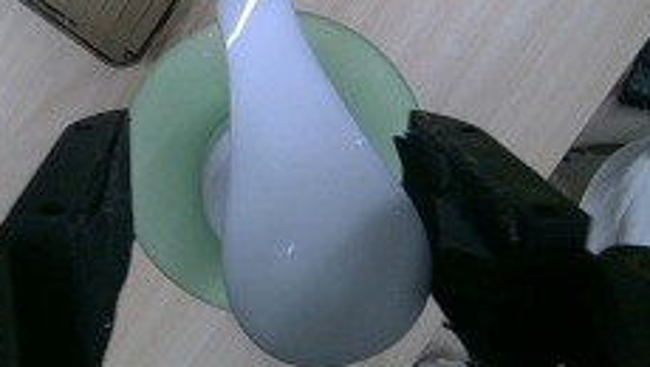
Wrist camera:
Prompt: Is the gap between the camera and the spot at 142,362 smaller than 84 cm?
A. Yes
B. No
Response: A. Yes

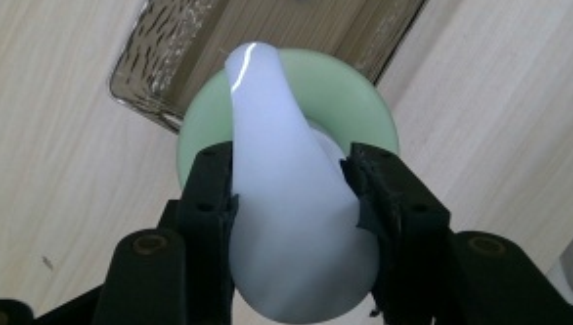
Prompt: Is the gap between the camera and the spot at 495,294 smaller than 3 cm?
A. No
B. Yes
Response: A. No

